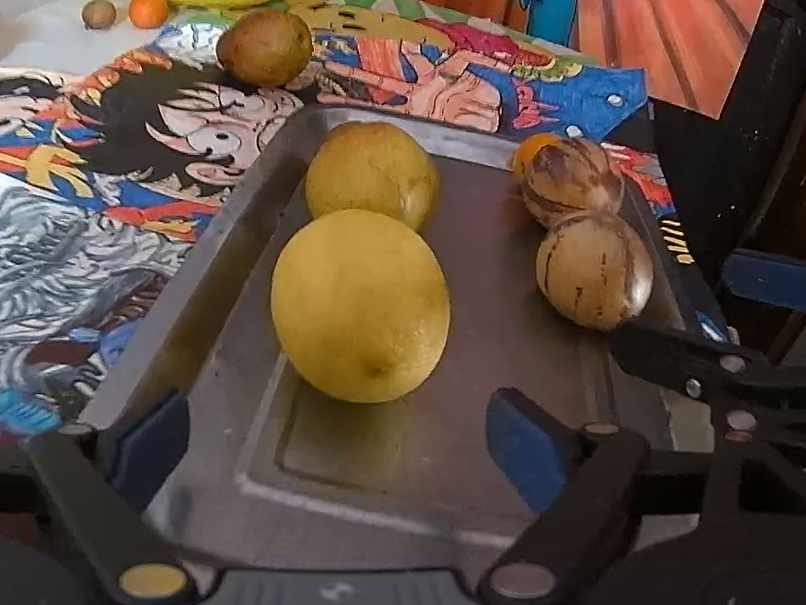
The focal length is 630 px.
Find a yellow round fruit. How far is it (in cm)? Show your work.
Pixel: (358, 290)
Edge pixels: (360, 210), (360, 402)
Size in the image = 402 − 210 = 192 px
Actual size ≈ 5.7 cm
Depth = focal length × actual size / size in the image = 630 × 5.7 / 192 = 18.7 cm
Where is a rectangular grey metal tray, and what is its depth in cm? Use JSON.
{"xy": [287, 478], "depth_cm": 17.2}
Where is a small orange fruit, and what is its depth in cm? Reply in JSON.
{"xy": [150, 9], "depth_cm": 47.7}
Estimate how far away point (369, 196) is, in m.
0.239
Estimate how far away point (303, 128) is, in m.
0.342
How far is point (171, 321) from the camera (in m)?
0.199
